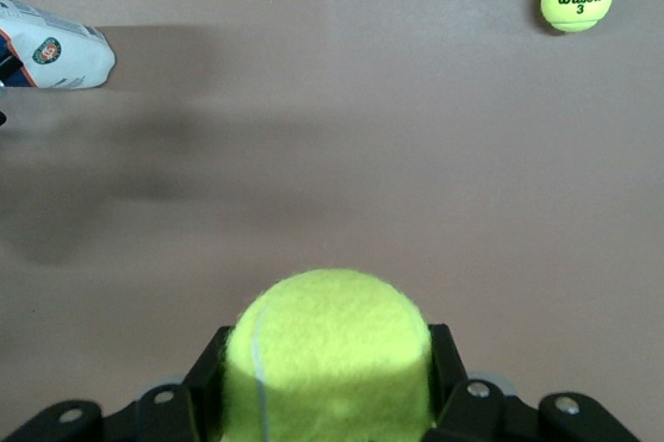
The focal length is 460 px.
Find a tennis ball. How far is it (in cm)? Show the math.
Pixel: (328, 353)
Endpoints: (224, 364), (429, 364)
Span in pixels = 429 - 224 = 205 px
True span ≈ 5.9 cm
Depth = focal length * true span / span in pixels = 460 * 5.9 / 205 = 13.2 cm
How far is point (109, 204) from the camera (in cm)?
59.4
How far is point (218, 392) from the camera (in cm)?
12.9
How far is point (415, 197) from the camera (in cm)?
58.0
